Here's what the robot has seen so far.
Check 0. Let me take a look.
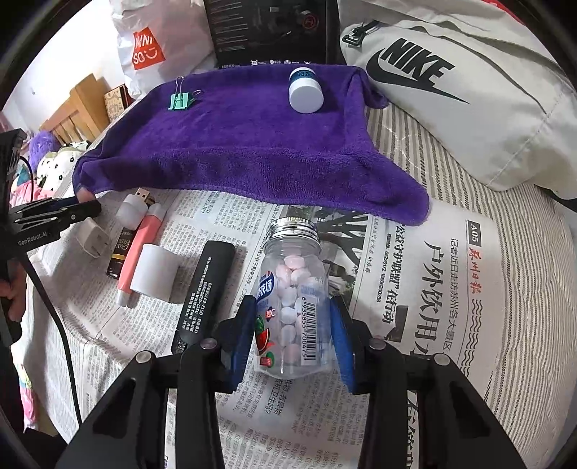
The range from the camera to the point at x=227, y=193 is 17 cm.
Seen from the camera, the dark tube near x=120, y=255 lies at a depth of 14 cm.
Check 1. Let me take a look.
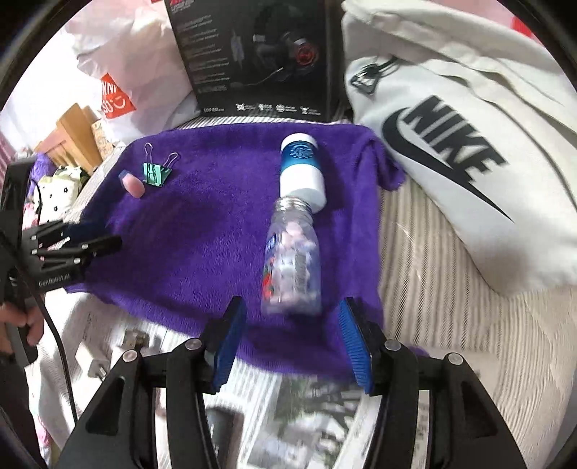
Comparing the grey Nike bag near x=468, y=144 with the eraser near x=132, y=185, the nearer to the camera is the grey Nike bag.
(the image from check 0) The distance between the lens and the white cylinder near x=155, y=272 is 12 cm.
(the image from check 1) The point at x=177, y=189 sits 22 cm from the camera.
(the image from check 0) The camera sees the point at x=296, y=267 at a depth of 10 cm.
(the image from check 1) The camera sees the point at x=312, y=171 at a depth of 17 cm.
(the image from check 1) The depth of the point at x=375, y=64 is 16 cm.
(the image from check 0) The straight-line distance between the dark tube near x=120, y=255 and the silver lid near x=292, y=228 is 14 cm.
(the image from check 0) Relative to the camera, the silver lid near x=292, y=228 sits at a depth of 11 cm.
